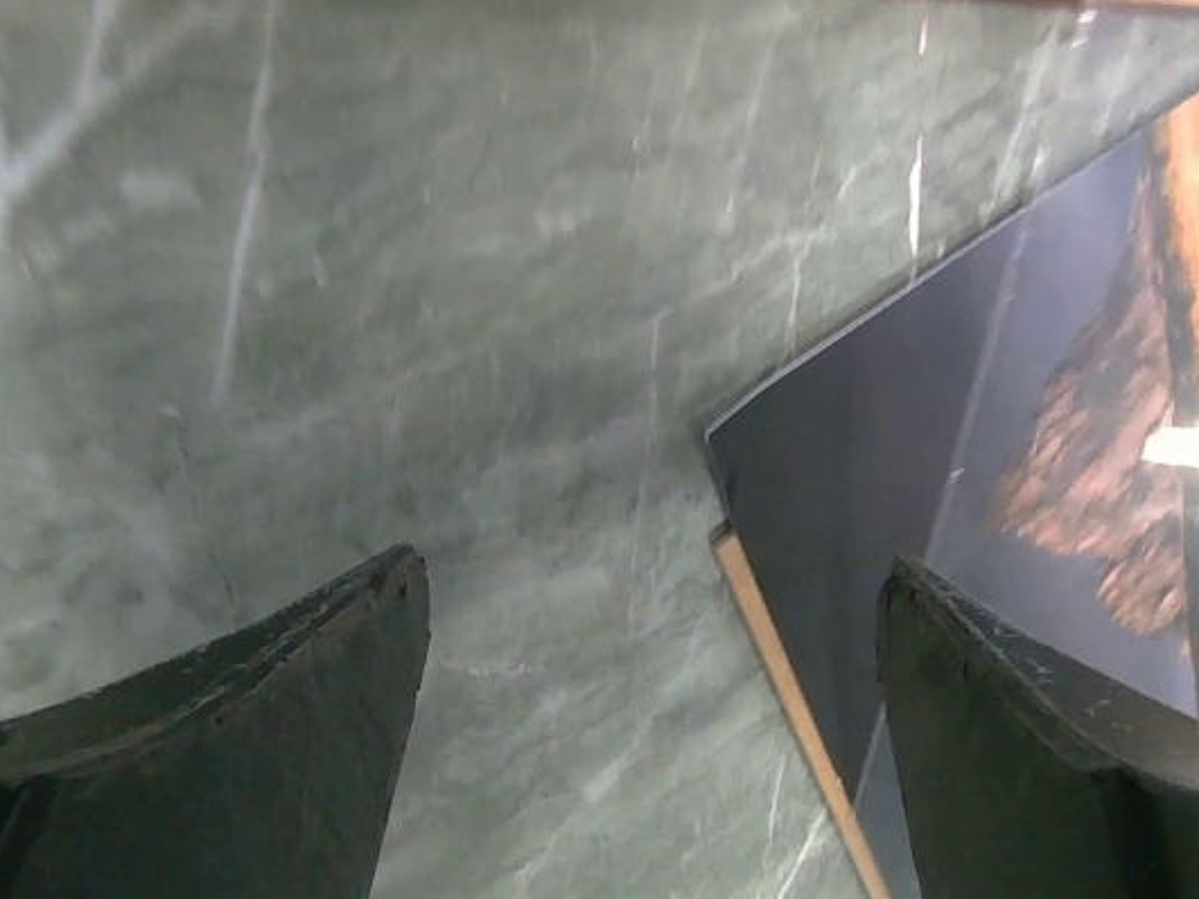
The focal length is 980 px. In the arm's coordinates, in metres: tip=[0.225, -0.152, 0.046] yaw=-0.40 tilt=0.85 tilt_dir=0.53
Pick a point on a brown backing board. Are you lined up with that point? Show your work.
Brown backing board: at (730, 554)
Where the gripper would land if lowered straight down: (547, 507)
Gap right in the picture ≈ 0.039 m
Gap up in the picture ≈ -0.016 m
Picture right, in the arm's axes = (cos(yaw), sin(yaw)) = (cos(-0.40), sin(-0.40)) = (0.921, -0.389)
Picture up, in the arm's axes = (-sin(yaw), cos(yaw)) = (0.389, 0.921)
Move = gap right * picture right + gap up * picture up = 0.039 * (0.921, -0.389) + (-0.016) * (0.389, 0.921) = (0.030, -0.030) m
New position = tip + move = (0.225, -0.152) + (0.030, -0.030) = (0.255, -0.182) m
Length of the move = sqrt(0.030^2 + (-0.030)^2) = 0.042 m
Lined up (within 0.02 m)? 0.042 >= 0.02, so no
